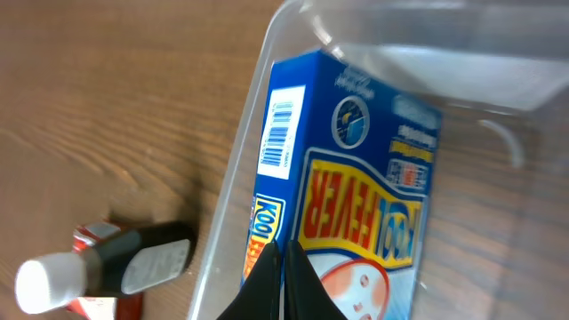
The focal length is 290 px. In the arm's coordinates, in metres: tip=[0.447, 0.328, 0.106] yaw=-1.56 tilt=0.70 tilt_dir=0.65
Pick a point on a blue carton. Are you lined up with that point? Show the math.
Blue carton: at (350, 136)
Going straight down, the gripper lands at: (357, 228)
Gap right in the image ≈ 0.017 m (measured parallel to the ground, though from here the point appears left of the landing spot)
Gap up in the image ≈ 0.045 m
Image right, in the arm's axes = (cos(yaw), sin(yaw)) = (cos(-1.56), sin(-1.56)) = (0.011, -1.000)
Image up, in the arm's axes = (-sin(yaw), cos(yaw)) = (1.000, 0.011)
Move = gap right · image right + gap up · image up = 0.017 · (0.011, -1.000) + 0.045 · (1.000, 0.011) = (0.045, -0.017) m
New position = tip + move = (0.447, 0.328) + (0.045, -0.017) = (0.492, 0.311) m
Length of the move = √(0.045² + (-0.017)²) = 0.048 m
Lined up (within 0.02 m)? 0.048 ≥ 0.02, so no
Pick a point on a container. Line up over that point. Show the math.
Container: at (494, 195)
Going straight down, the gripper lands at: (357, 228)
Gap right in the image ≈ 0.077 m
Gap up in the image ≈ 0.022 m
Image right, in the arm's axes = (cos(yaw), sin(yaw)) = (cos(-1.56), sin(-1.56)) = (0.011, -1.000)
Image up, in the arm's axes = (-sin(yaw), cos(yaw)) = (1.000, 0.011)
Move = gap right · image right + gap up · image up = 0.077 · (0.011, -1.000) + 0.022 · (1.000, 0.011) = (0.023, -0.077) m
New position = tip + move = (0.447, 0.328) + (0.023, -0.077) = (0.470, 0.251) m
Length of the move = √(0.023² + (-0.077)²) = 0.080 m
Lined up already (within 0.02 m)? 0.080 ≥ 0.02, so no
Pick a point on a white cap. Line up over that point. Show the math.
White cap: at (52, 275)
Going straight down, the gripper lands at: (357, 228)
Gap right in the image ≈ -0.143 m
Gap up in the image ≈ -0.022 m
Image right, in the arm's axes = (cos(yaw), sin(yaw)) = (cos(-1.56), sin(-1.56)) = (0.011, -1.000)
Image up, in the arm's axes = (-sin(yaw), cos(yaw)) = (1.000, 0.011)
Move = gap right · image right + gap up · image up = -0.143 · (0.011, -1.000) + (-0.022) · (1.000, 0.011) = (-0.024, 0.143) m
New position = tip + move = (0.447, 0.328) + (-0.024, 0.143) = (0.423, 0.471) m
Length of the move = √((-0.024)² + 0.143²) = 0.145 m
Lined up already (within 0.02 m)? 0.145 ≥ 0.02, so no
